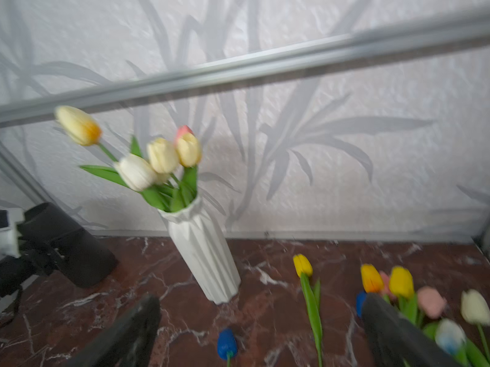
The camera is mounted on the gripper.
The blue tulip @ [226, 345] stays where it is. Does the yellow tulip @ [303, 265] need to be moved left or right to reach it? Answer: left
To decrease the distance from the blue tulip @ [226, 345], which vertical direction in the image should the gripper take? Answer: down
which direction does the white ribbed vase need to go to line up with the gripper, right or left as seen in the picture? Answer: right
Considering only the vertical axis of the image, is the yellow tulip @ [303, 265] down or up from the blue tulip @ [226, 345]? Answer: up
